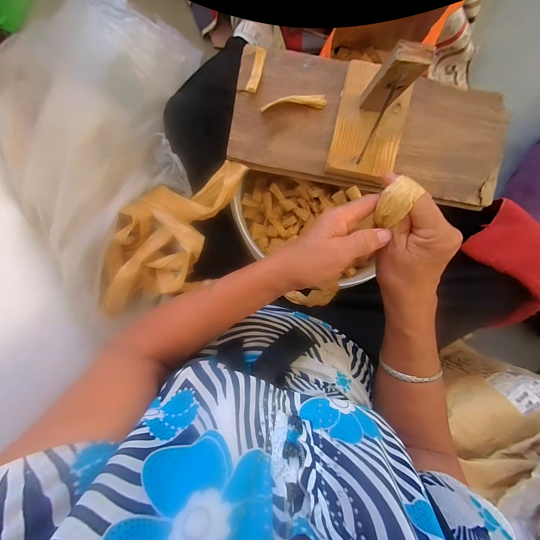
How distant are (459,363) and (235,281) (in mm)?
575

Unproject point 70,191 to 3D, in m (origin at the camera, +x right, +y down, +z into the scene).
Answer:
(-0.283, -0.112, 0.343)

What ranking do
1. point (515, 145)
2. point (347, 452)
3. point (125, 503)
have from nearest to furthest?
point (125, 503) < point (347, 452) < point (515, 145)

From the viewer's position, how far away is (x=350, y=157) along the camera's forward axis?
326mm

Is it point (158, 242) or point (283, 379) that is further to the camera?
point (158, 242)

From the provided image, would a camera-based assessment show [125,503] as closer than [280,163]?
Yes

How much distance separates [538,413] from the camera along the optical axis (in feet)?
1.417

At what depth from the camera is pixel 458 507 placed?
0.647ft

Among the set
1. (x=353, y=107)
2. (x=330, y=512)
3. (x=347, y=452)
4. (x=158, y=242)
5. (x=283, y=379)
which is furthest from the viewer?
(x=158, y=242)

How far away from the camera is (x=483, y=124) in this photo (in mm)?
325

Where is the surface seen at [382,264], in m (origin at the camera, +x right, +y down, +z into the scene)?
(0.111, -0.005, 0.239)

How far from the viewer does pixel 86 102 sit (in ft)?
1.106

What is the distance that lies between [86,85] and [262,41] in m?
0.391

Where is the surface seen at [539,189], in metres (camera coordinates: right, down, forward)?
(0.567, -0.169, 0.508)

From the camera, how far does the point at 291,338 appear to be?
288mm

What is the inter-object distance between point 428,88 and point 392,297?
30.8 centimetres

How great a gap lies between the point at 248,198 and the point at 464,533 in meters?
0.435

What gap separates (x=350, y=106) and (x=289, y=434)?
380mm

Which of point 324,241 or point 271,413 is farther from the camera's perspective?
point 324,241

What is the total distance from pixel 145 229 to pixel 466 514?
46.9cm

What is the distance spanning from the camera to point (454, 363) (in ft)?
1.769

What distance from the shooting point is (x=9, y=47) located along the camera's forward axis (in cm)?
40.4

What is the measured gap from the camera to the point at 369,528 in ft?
0.498
